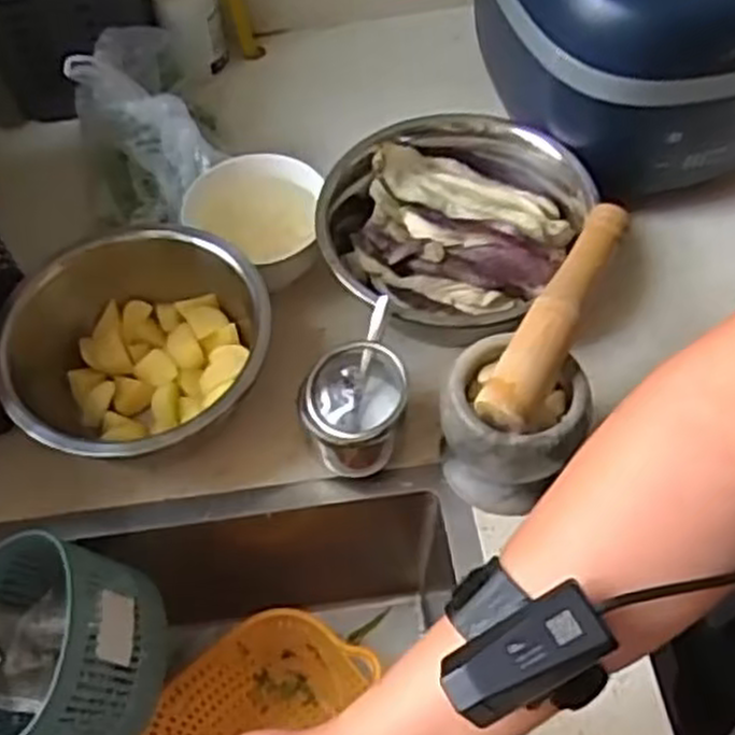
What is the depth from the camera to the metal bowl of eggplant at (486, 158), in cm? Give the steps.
Edges: (317, 200), (600, 200)
Physical size across the view ~ 24.3 cm
Size in pixels = 600 - 317 = 283 px
Focal length ~ 850 px
Distance from the camera = focal length * physical size / size in pixels = 850 * 24.3 / 283 = 73.0 cm
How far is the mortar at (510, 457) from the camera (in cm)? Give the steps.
Edges: (509, 334), (509, 515)
Physical size across the view ~ 13.3 cm
Size in pixels = 515 - 334 = 181 px
Distance from the camera = focal length * physical size / size in pixels = 850 * 13.3 / 181 = 62.5 cm
